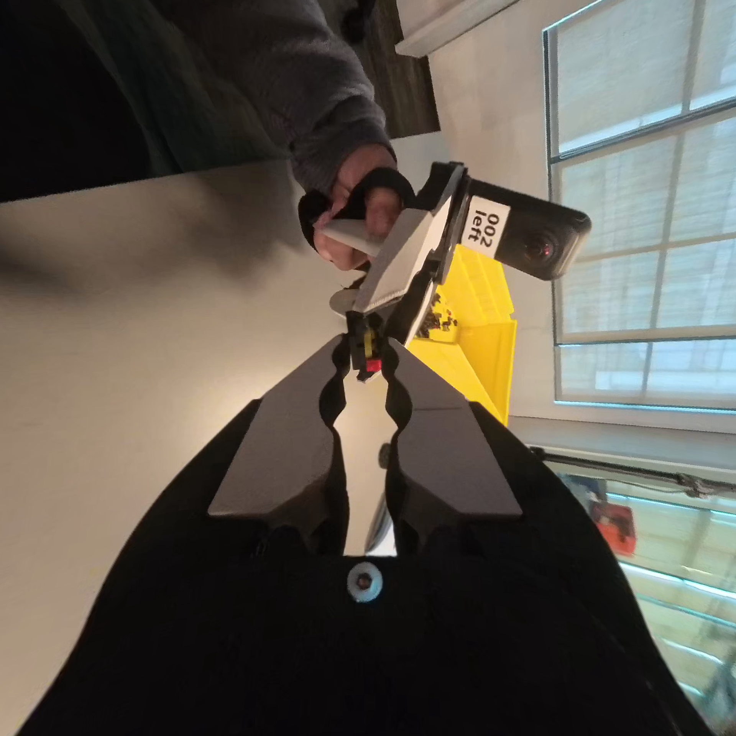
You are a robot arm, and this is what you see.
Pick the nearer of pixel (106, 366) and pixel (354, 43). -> pixel (106, 366)
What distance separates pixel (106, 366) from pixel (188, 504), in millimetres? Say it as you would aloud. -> one hundred thirty-seven millimetres
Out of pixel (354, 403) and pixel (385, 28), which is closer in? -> pixel (354, 403)
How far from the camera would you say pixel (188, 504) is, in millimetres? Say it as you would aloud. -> sixty-six millimetres
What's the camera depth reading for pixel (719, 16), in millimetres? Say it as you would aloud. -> one thousand five hundred ninety-six millimetres
